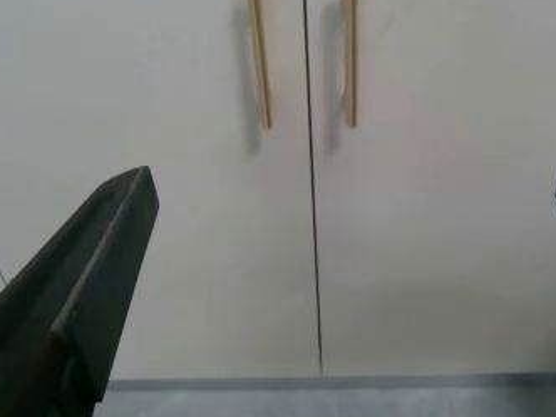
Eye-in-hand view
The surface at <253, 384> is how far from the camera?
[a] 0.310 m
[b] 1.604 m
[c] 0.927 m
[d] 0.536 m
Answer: [c]
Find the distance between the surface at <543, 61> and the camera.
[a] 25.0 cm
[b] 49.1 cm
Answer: [b]
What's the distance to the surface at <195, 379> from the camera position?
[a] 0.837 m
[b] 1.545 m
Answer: [a]
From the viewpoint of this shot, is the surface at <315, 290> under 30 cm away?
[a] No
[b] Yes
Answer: [a]
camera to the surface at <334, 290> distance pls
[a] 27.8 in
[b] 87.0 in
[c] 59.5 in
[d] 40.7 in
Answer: [a]
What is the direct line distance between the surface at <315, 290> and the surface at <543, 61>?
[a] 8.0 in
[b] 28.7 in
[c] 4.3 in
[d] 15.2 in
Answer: [d]
